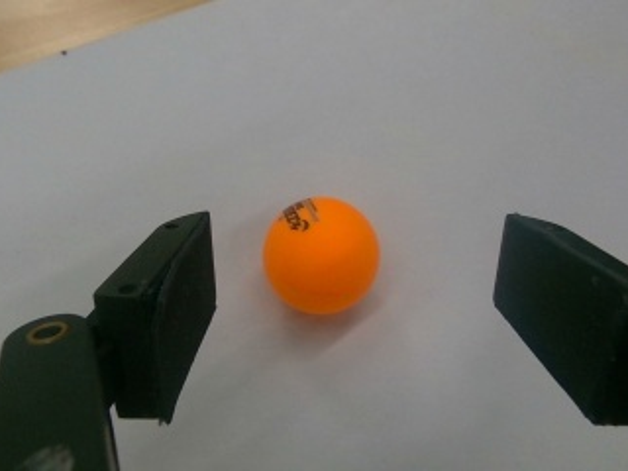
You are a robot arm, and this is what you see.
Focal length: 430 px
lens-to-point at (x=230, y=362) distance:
146 millimeters
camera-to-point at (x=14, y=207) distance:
168 millimeters
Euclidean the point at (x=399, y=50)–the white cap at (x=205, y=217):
not visible
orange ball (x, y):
(x=320, y=256)
